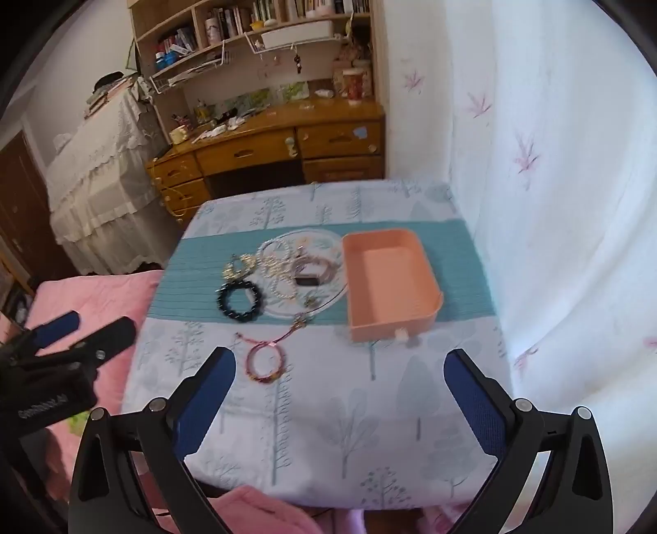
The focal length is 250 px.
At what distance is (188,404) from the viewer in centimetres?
6.5

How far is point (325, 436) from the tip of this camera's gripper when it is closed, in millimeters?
227

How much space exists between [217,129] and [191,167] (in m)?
0.230

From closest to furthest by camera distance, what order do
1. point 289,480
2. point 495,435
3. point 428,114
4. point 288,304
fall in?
point 495,435 → point 289,480 → point 288,304 → point 428,114

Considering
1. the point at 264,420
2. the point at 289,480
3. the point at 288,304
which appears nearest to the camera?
the point at 289,480

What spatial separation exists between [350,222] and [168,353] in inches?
17.47

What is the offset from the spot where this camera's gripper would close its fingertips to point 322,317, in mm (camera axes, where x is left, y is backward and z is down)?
(23, -263, 24)

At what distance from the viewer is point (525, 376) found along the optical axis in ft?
0.874

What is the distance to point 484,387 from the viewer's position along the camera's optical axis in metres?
0.075

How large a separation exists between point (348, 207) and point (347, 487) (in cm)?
53.1

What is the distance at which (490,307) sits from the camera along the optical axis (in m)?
0.367

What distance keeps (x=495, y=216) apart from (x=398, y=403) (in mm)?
323

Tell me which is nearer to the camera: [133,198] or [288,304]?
[288,304]

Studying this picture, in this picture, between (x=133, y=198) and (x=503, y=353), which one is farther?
(x=133, y=198)

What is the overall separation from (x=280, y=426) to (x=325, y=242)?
34.0 cm

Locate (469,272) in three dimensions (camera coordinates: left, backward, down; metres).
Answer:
(-0.240, -0.414, -0.010)

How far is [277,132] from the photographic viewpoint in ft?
3.029

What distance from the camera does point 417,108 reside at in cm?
54.1

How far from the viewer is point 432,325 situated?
0.351m

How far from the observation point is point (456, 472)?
0.227m

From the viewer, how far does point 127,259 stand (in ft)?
4.301

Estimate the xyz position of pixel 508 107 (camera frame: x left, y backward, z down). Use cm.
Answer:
(-23.5, -22.7, -23.3)

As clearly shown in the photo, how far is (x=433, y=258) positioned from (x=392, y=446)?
0.325 metres

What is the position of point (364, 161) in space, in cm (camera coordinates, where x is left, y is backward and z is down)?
(-12.3, -100.7, -50.2)

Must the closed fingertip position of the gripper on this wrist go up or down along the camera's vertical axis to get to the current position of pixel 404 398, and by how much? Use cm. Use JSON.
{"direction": "down", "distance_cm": 12.2}

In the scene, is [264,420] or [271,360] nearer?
[264,420]

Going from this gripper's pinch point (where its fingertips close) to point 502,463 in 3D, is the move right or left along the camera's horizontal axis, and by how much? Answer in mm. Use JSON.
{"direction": "right", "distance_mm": 43}
